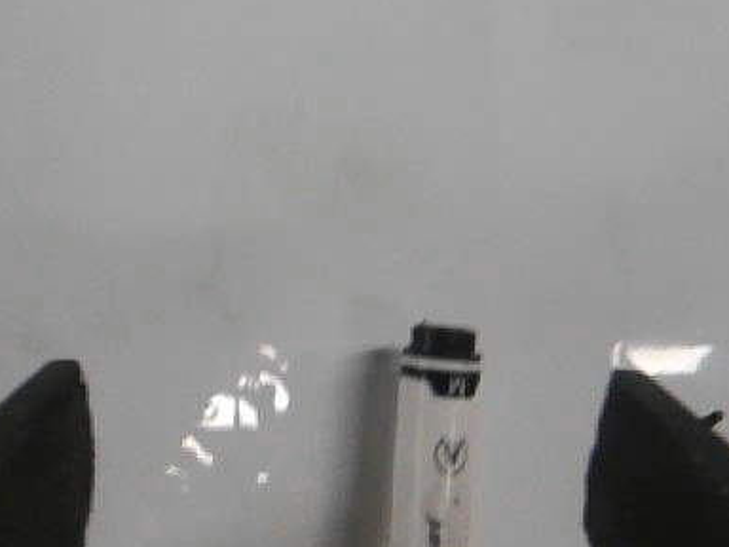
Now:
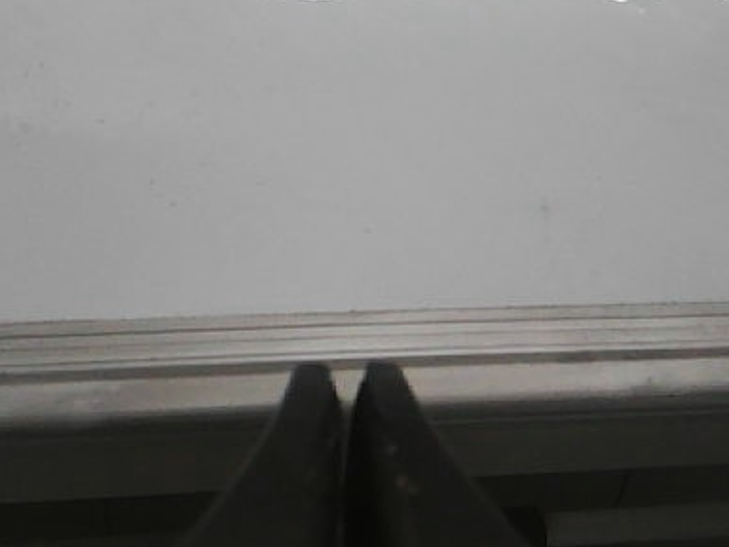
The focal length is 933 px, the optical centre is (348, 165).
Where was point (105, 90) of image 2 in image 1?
out of view
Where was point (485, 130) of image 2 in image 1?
out of view
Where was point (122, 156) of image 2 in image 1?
out of view
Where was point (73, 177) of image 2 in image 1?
out of view
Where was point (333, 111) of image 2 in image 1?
out of view
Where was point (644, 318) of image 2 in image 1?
out of view
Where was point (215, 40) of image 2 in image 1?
out of view
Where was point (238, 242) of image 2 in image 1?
out of view
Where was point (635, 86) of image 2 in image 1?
out of view
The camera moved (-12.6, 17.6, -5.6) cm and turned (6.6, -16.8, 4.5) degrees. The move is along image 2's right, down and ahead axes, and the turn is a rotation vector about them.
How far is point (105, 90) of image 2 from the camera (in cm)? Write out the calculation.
Same point in image 1: out of view, so can't triangulate
Depth ≈ 19.0 cm
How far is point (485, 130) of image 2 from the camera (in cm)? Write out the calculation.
Same point in image 1: out of view, so can't triangulate
Depth ≈ 19.7 cm
